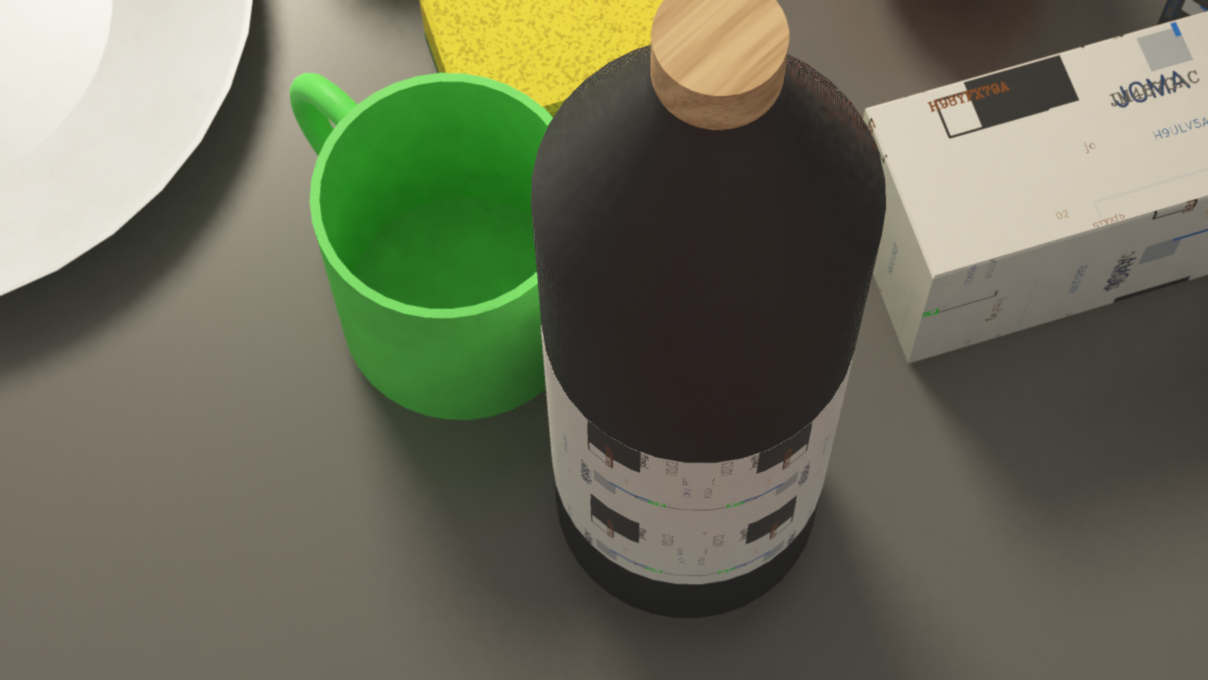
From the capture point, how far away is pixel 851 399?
2.697 feet

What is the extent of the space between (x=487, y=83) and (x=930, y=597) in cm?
22.3

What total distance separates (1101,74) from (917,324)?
0.10 m

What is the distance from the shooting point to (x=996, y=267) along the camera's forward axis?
767 millimetres

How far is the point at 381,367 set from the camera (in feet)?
2.61

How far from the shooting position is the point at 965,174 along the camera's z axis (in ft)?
2.53

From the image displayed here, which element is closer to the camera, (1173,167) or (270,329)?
(1173,167)

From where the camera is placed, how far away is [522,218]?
0.84 meters

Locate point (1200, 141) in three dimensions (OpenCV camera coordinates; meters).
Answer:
(0.193, -0.064, 0.776)

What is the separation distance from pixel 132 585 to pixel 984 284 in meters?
0.30

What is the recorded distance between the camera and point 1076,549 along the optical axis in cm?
80.1

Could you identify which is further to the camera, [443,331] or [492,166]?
[492,166]

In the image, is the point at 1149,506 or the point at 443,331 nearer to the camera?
the point at 443,331

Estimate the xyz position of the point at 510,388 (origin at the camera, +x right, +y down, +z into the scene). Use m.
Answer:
(-0.031, 0.016, 0.804)

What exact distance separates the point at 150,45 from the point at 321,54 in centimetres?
6.1

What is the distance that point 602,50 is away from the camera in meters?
0.83

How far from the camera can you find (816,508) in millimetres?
784
